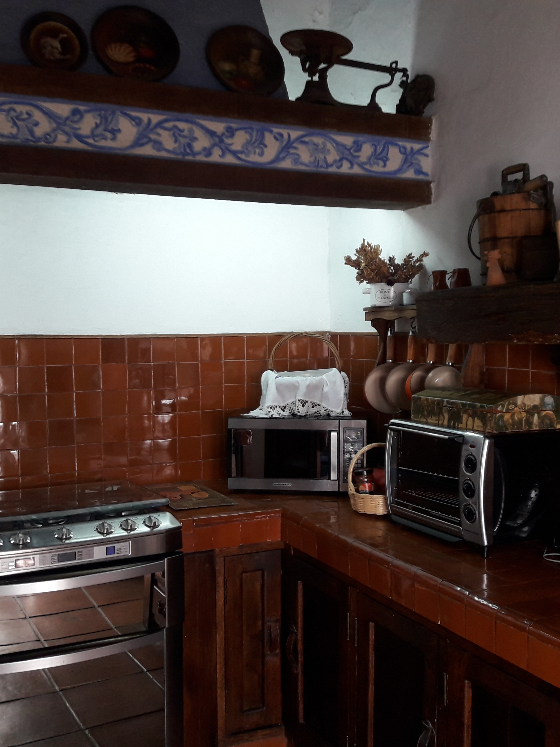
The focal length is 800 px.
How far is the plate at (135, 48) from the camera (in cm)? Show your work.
Edges: (91, 44), (179, 44)
Real span ≈ 27.8 cm
Span in the image = 179 - 91 = 88 px
Depth = focal length · real span / span in the image = 800 · 27.8 / 88 = 252.7 cm
